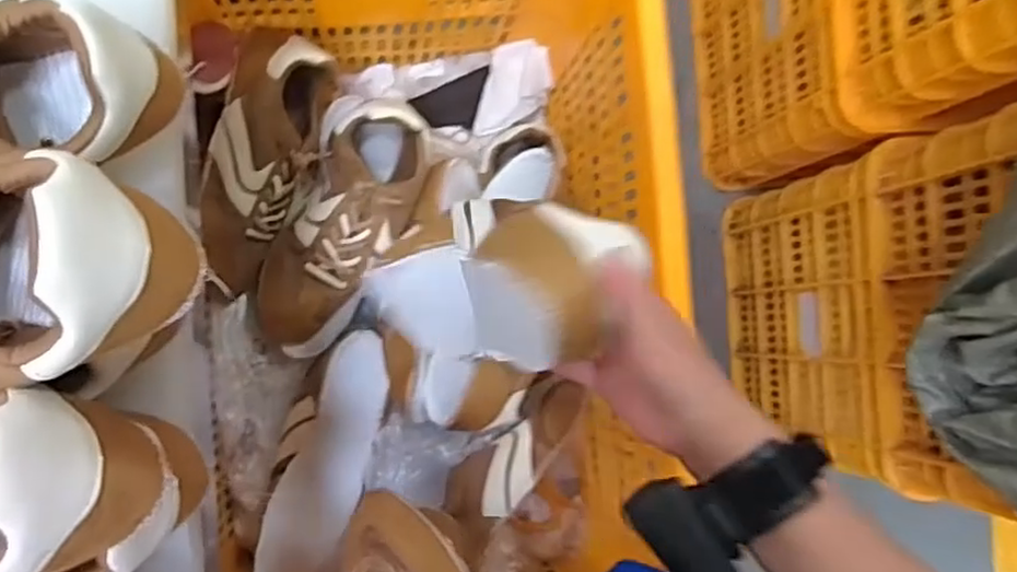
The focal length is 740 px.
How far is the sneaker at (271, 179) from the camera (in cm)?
72.2
